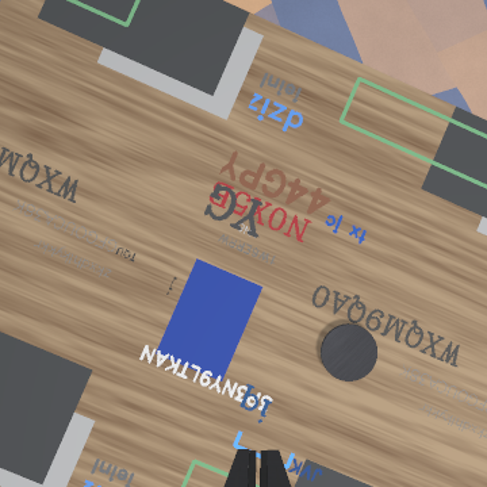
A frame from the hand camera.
depth from camera for the coin
(Unit: cm) Leave out the unit.

22.0

How far does the hand need to go straight ahead to be even with the spot at (89, 478), in cm? Leave out the unit.

8.8

What is the vertical displacement of the spot at (89, 478) from the gripper axis in the end effector's frame, in cm?

down: 6.4

What's the left-right, up-down, front-back correction to get the jaws on the spot at (472, 68), in cm?

right: 9.3, up: 10.7, forward: 12.8

Which way is the coin from the gripper, left or right?

right

hmm, the spot at (89, 478)... left of my hand or right?

left

